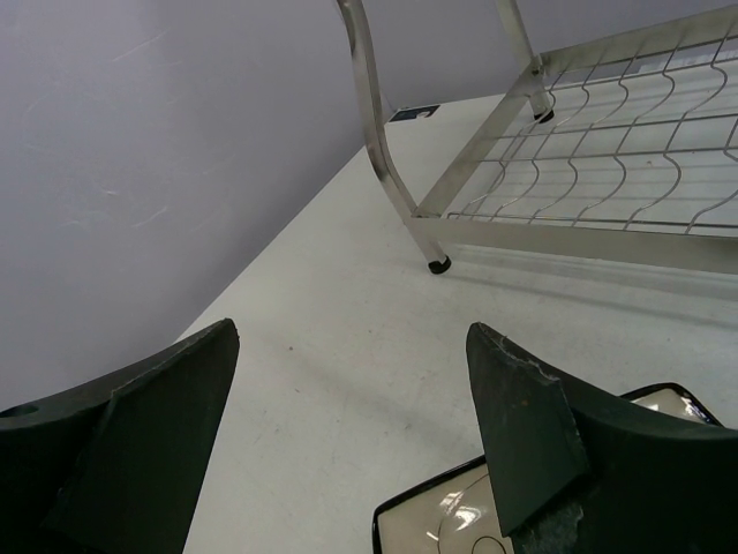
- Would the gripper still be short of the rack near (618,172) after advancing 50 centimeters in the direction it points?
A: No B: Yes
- A
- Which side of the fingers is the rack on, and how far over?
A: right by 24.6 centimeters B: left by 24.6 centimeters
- A
